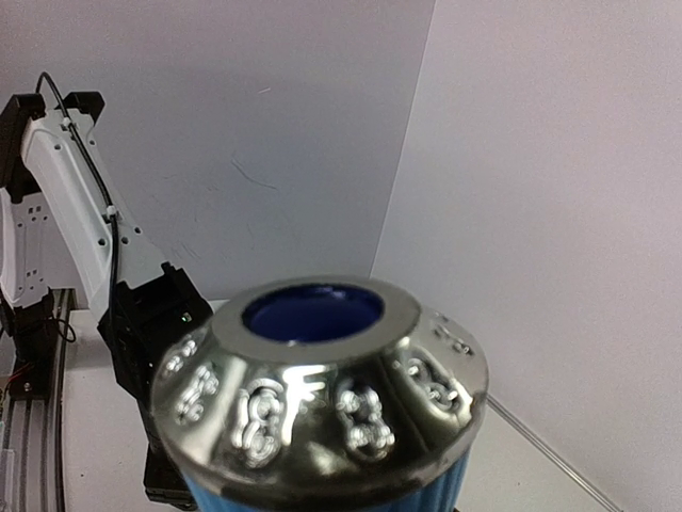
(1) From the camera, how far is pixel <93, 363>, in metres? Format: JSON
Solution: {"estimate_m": 0.51}
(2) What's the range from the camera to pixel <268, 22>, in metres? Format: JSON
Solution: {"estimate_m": 0.61}
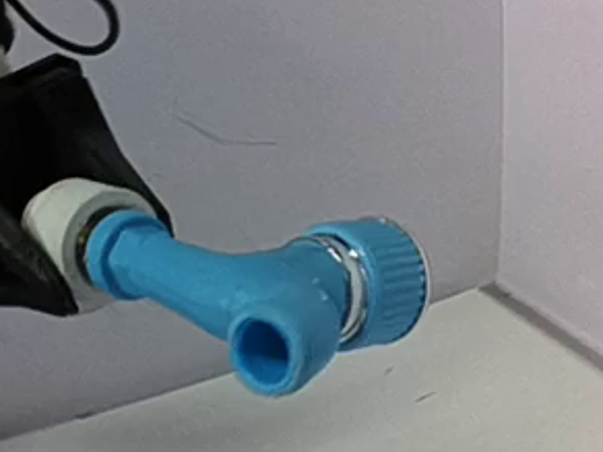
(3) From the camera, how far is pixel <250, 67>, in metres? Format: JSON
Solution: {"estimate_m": 0.72}
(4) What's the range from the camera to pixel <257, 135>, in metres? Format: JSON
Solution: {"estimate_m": 0.75}
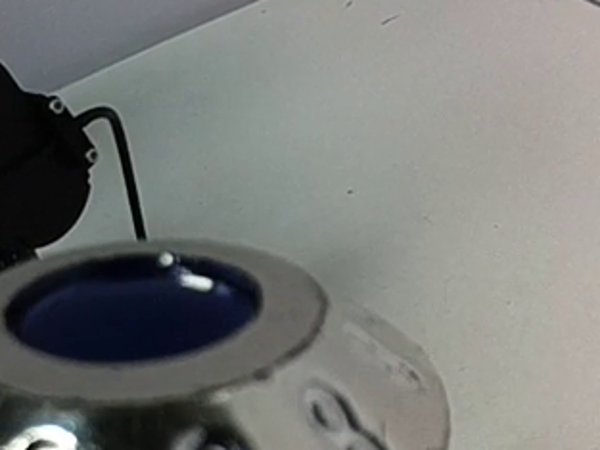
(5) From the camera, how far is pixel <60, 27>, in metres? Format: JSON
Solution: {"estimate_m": 0.66}
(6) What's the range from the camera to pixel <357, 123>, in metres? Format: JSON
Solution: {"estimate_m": 0.55}
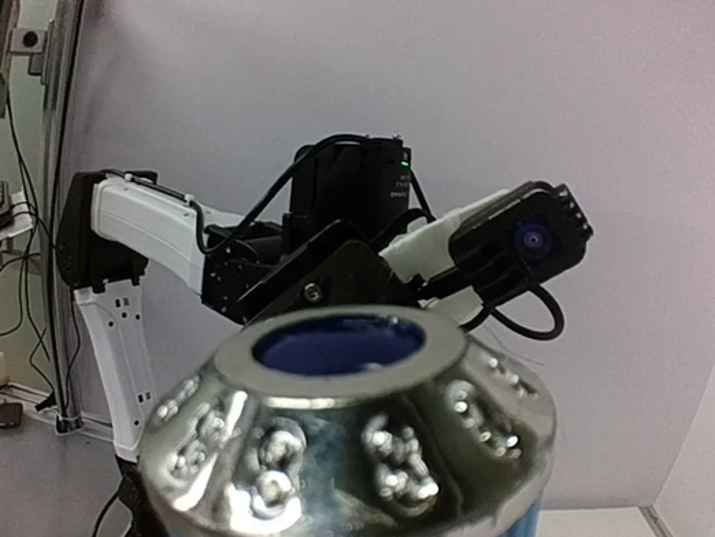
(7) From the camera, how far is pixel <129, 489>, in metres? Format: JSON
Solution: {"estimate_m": 0.47}
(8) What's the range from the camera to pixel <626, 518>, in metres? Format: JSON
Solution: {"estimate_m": 0.63}
